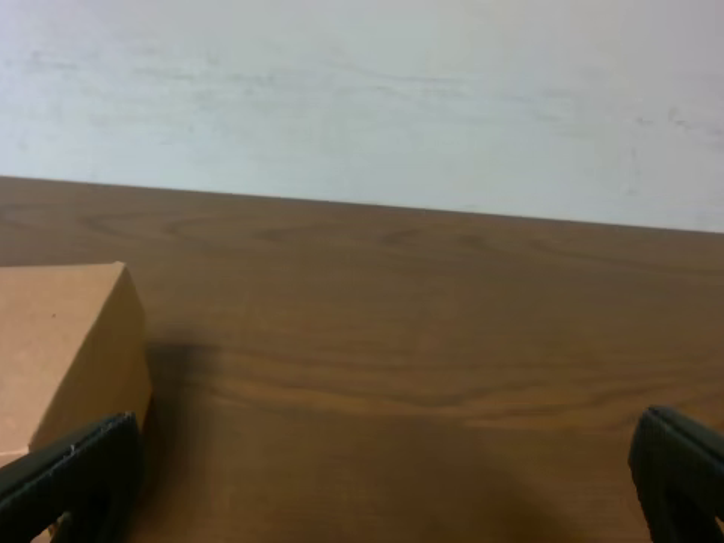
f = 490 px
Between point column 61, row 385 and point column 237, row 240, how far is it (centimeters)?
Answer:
Best guess: 33.1 cm.
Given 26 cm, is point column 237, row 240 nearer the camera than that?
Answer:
No
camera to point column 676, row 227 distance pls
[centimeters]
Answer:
57.4 cm, roughly.
